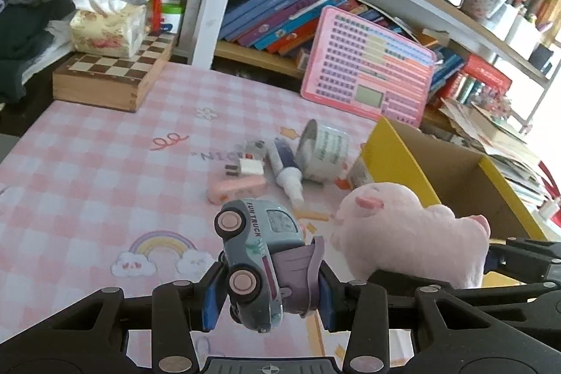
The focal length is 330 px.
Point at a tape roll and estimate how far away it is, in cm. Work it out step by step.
Pixel: (323, 147)
Endpoints: (312, 180), (331, 125)
Size in pixels = sqrt((331 - 312)**2 + (180 - 125)**2) = 58 px
Actual size ~ 7.7 cm
Depth = focal length * actual size / size in pixels = 330 * 7.7 / 58 = 43.8 cm
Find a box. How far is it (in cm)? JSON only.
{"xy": [90, 80], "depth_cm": 40.9}
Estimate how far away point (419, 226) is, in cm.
17.8
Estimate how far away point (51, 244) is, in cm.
25.7
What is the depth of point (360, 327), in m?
0.074
